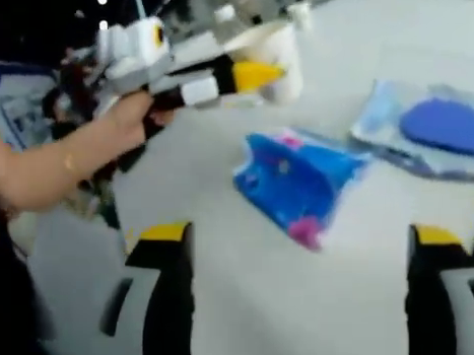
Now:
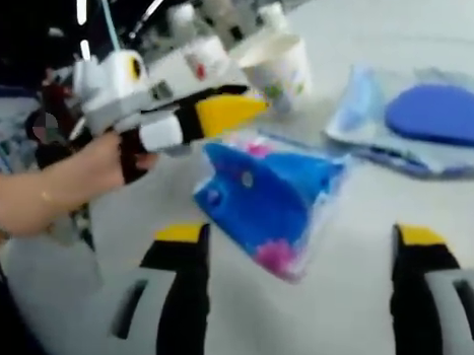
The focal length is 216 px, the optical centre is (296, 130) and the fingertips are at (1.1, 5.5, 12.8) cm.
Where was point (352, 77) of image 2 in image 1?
[375, 88]
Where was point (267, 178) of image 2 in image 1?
[302, 167]
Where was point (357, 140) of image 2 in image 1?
[376, 141]
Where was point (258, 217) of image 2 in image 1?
[291, 199]
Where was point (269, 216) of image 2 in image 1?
[301, 198]
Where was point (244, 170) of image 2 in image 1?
[281, 159]
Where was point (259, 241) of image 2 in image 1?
[291, 218]
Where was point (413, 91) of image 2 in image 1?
[426, 105]
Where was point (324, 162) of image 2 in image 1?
[346, 157]
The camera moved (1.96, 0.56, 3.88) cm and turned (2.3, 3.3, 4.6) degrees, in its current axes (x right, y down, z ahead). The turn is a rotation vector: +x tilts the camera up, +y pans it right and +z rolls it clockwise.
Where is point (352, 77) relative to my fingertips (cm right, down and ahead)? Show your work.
In image 1: (375, 88)
Lens distortion: too large to triangulate
Depth ≈ 21.7 cm
Right of the camera ≈ 6.0 cm
Down from the camera ≈ -5.6 cm
Offset = (right, down, depth) − fingertips = (6.0, -5.6, 21.7) − (1.1, 5.5, 12.8) = (4.9, -11.1, 8.9) cm
Is that point where the fingertips would close? no
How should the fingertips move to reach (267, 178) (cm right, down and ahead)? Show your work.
In image 1: (302, 167)
Lens distortion: small
Without the rotation = (302, 167) rotated by (-2.3, -3.3, -4.6) degrees = (293, 176)
Disparity in x = 293 − 267 = 26 px
Pixels from centre = 293 − 296 = -3 px
Depth = (focal length × move right − pixels from centre × move ahead) ÷ disparity = (216 × 1.96 − (-3) × 3.88) ÷ 26 = (423.36 − (-11.64)) ÷ 26 = 435 ÷ 26 = 16.7 cm
Right of the camera = (x − centre x) × depth ÷ focal length = (267 − 296) × 16.7 ÷ 216 = -2.2 cm
Down from the camera = (y − centre y) × depth ÷ focal length = (178 − 130) × 16.7 ÷ 216 = 3.7 cm
Offset = (right, down, depth) − fingertips = (-2.2, 3.7, 16.7) − (1.1, 5.5, 12.8) = (-3.3, -1.8, 3.9) cm
Is that point where the fingertips would close? no
